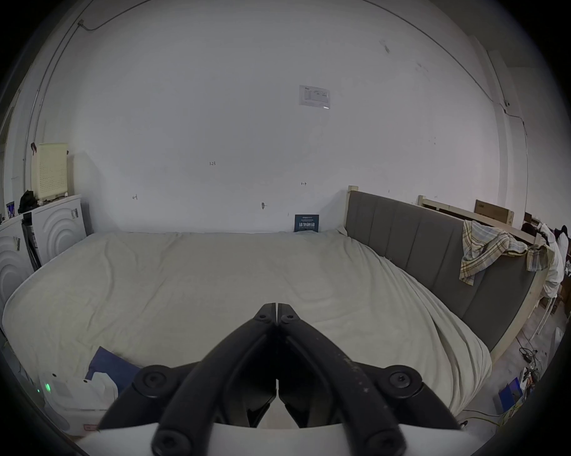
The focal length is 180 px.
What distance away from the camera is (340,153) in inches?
45.20

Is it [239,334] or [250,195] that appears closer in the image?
[239,334]

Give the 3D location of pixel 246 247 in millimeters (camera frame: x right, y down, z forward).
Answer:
(-205, 102, 910)

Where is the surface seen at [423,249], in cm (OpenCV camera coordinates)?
(50.3, 7.8, 52.0)

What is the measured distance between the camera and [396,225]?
68.1 cm

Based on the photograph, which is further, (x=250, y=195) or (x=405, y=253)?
(x=250, y=195)

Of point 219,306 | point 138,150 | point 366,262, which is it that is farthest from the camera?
point 138,150

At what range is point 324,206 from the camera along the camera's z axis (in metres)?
1.243

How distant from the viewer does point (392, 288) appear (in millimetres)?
537

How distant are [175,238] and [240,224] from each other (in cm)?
44.1

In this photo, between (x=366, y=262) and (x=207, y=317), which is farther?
(x=366, y=262)

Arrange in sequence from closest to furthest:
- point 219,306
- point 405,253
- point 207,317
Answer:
point 207,317, point 219,306, point 405,253

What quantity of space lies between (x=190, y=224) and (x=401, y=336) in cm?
128.0

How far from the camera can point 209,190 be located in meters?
1.083

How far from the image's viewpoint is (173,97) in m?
0.841

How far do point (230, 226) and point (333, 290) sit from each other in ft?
2.766

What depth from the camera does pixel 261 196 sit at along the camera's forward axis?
1151mm

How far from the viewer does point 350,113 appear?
1.071 m

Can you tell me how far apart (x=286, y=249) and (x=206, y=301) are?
0.498 metres

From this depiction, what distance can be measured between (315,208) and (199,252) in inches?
31.92

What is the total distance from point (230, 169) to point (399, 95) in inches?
62.05

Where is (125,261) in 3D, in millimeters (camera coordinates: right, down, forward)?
(-763, 159, 607)

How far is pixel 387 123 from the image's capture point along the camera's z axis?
3.691 feet
